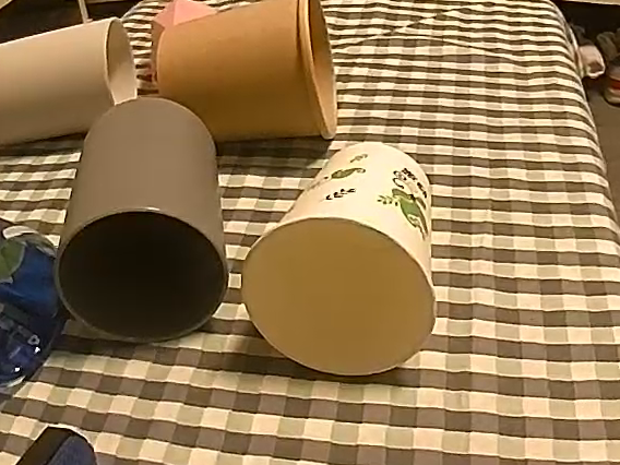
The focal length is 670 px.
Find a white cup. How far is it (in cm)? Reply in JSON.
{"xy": [335, 284], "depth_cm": 23.3}
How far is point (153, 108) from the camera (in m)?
0.295
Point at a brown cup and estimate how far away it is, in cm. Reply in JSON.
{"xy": [250, 68], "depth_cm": 32.5}
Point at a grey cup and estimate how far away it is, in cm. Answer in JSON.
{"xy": [141, 270], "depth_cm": 28.2}
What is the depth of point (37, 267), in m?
0.251
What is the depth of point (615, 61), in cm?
138.2
